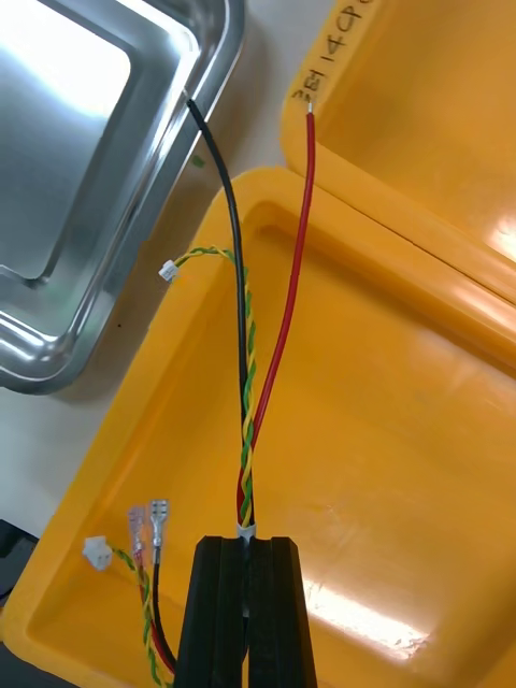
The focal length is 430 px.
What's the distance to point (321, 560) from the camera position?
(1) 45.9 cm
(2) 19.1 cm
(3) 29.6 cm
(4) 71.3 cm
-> (3)
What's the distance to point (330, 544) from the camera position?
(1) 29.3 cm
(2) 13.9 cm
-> (1)
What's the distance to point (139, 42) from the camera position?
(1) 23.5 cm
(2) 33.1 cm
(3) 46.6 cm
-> (1)
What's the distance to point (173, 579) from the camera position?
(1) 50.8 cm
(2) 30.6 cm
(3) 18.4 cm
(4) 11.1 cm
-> (2)
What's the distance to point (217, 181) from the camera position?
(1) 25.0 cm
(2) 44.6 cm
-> (1)
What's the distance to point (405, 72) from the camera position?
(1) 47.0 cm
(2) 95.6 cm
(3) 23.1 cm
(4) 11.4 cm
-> (3)
